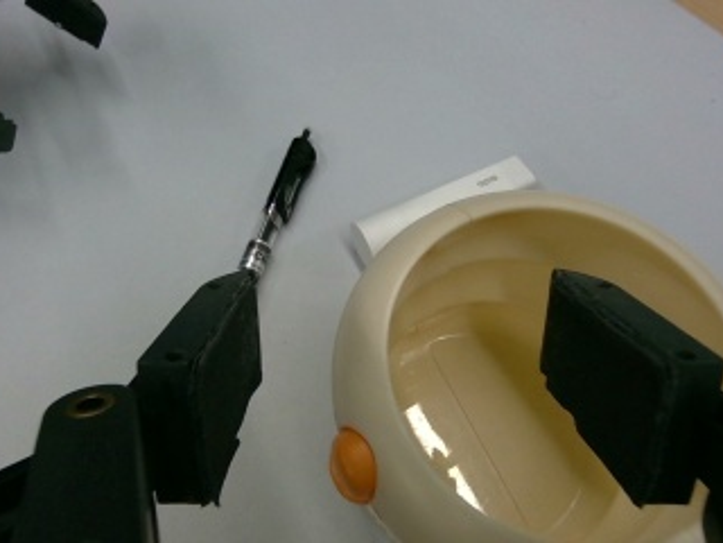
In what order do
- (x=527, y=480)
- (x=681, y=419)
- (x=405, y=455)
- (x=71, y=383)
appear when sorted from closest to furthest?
(x=681, y=419), (x=405, y=455), (x=527, y=480), (x=71, y=383)

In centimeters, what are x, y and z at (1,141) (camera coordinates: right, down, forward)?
(-16.5, -5.9, 22.2)

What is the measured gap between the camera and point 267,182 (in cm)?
26.0

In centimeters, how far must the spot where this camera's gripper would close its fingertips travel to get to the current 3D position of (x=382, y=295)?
0.5

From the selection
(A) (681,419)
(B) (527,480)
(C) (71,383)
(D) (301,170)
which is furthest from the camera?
(D) (301,170)

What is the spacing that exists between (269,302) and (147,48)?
0.675 feet

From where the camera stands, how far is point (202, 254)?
239 mm

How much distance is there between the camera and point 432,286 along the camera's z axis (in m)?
0.160

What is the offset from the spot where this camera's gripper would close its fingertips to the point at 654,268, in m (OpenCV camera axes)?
(0.067, -0.007, 0.014)

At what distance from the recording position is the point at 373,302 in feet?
0.383

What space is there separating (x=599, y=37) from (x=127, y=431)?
345 millimetres

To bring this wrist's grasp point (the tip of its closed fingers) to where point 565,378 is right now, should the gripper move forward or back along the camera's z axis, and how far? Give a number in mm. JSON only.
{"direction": "back", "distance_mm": 20}

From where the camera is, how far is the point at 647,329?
0.075 metres

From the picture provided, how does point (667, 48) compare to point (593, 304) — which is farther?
point (667, 48)

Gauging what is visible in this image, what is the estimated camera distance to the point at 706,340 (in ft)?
0.385

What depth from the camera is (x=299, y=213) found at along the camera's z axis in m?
0.249

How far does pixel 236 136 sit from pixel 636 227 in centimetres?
21.6

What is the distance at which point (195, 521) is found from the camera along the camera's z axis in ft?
0.600

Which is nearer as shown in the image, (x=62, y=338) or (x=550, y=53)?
(x=62, y=338)

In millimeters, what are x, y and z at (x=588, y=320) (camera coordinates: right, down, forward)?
(39, 8, 84)

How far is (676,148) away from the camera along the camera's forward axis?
262mm

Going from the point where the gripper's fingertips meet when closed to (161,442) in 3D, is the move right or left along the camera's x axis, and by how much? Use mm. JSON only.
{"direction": "left", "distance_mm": 36}

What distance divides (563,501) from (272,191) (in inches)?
7.28

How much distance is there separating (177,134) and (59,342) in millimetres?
129

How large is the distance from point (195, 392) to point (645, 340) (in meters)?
0.065

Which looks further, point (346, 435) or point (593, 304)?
point (346, 435)

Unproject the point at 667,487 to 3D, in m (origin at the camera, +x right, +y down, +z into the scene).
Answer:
(0.044, 0.031, 0.071)
